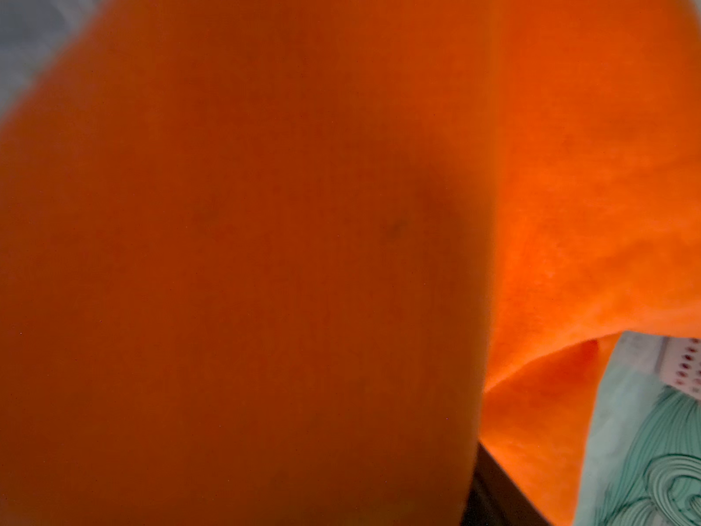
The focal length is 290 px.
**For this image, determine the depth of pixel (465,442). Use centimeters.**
6.0cm.

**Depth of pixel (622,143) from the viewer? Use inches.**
2.8in.

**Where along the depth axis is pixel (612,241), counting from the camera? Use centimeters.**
8.1cm.

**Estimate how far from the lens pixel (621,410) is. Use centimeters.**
36.2cm.

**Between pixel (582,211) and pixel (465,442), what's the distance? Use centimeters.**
6.1cm.

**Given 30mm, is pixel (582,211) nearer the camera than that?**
No.

